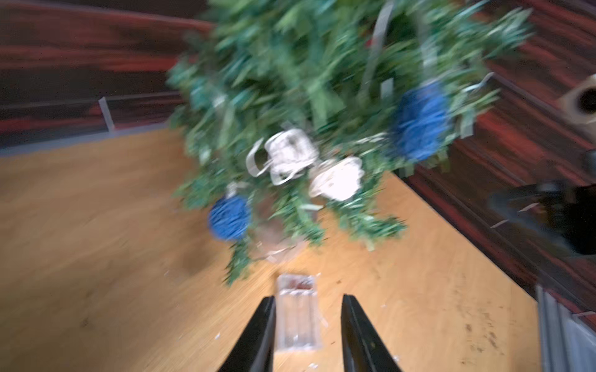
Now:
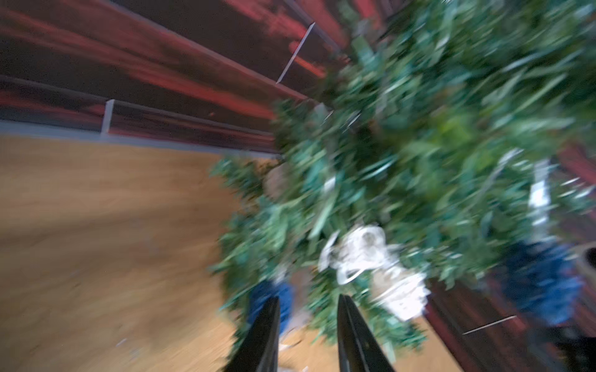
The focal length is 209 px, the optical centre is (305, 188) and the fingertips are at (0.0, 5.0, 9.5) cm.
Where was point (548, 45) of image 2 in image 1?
out of view
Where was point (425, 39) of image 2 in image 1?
out of view
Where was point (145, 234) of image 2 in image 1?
[164, 199]
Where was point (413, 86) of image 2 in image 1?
out of view
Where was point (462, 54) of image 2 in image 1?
out of view
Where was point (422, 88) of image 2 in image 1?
out of view
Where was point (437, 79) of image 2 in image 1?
out of view
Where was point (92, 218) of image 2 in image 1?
[123, 196]
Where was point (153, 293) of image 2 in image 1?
[181, 238]
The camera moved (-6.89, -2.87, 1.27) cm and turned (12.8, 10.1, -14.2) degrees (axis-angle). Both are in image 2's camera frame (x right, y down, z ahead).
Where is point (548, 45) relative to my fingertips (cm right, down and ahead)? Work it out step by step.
In image 1: out of view, so can't triangulate
Depth ≈ 9.6 cm
Right of the camera ≈ 11.2 cm
Down from the camera ≈ -6.2 cm
From the fingertips = (right, down, depth) − fingertips = (11.2, -6.2, 9.6) − (0.0, 5.0, 9.5) = (11.2, -11.2, 0.1) cm
Is that point where the fingertips would close? no
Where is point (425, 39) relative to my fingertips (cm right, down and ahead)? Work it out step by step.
In image 1: out of view, so can't triangulate
Depth ≈ 10.9 cm
Right of the camera ≈ 6.3 cm
Down from the camera ≈ -7.3 cm
From the fingertips = (right, down, depth) − fingertips = (6.3, -7.3, 10.9) − (0.0, 5.0, 9.5) = (6.3, -12.3, 1.4) cm
Is that point where the fingertips would close? no
